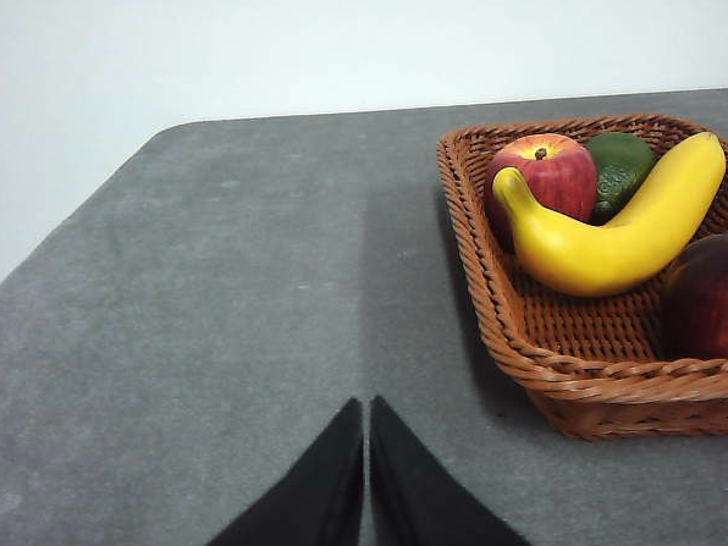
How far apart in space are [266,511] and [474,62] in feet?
2.23

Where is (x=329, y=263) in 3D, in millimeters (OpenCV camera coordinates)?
(-25, -7, 401)

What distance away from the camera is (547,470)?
24.1 centimetres

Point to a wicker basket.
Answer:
(522,346)

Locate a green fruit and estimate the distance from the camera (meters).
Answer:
[621, 167], 0.366 meters

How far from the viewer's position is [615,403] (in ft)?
0.69

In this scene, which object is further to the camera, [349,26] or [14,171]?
[14,171]

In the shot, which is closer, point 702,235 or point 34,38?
point 702,235

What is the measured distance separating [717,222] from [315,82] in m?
0.48

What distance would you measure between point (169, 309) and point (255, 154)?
292 mm

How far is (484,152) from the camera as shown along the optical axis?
43.6 cm

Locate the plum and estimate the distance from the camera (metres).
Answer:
(707, 297), 0.249 metres

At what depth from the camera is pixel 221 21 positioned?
2.129 ft

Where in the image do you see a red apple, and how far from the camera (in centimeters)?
[544, 177], 33.0 centimeters

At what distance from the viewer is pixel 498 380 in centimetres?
28.9

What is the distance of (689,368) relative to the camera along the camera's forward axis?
7.93 inches

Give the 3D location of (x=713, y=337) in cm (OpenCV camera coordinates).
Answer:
(16.0, 3.0, 25.4)

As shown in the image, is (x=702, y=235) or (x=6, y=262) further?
(x=6, y=262)

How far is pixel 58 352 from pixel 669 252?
0.36 metres

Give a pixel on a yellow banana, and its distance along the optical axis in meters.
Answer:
(613, 230), 0.305 meters

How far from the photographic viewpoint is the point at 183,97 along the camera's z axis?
2.274ft

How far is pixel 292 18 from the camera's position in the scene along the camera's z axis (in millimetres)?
647
